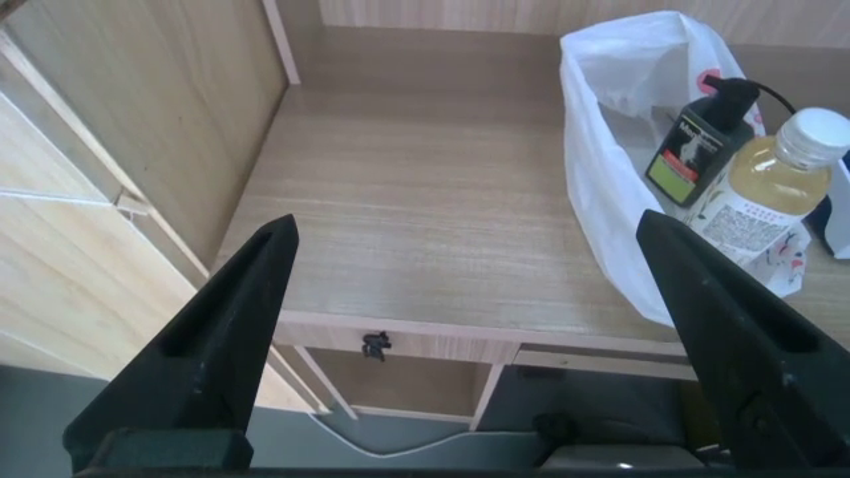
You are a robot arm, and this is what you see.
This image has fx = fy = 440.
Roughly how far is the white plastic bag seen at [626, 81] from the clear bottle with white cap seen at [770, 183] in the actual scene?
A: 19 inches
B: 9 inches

B

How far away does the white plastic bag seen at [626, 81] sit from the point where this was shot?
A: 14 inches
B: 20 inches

B

